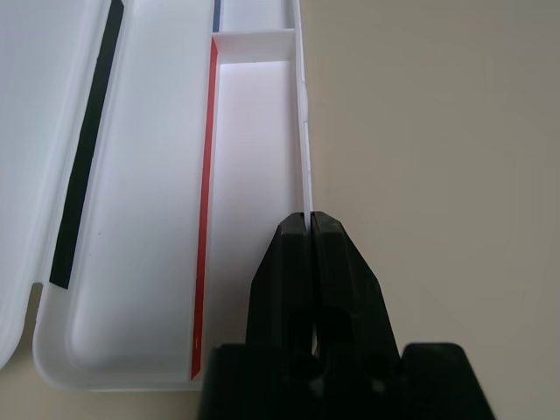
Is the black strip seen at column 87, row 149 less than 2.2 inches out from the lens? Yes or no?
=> no
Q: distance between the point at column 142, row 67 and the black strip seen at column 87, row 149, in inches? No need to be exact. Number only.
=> 2
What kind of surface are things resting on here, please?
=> A plain beige surface.
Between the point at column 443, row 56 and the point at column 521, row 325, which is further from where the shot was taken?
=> point at column 443, row 56
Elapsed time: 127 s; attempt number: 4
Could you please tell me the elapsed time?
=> The elapsed time is 127 s.
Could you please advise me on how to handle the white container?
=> Grip its thin wall gently and keep it level, so that it doesn't bend or tip.
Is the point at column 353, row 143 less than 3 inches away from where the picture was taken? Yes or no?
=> no
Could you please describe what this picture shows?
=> A black gripper is closed around or near the edge of a white plastic tray with compartments, which has black, red and blue strips on it and rests on a plain beige surface.
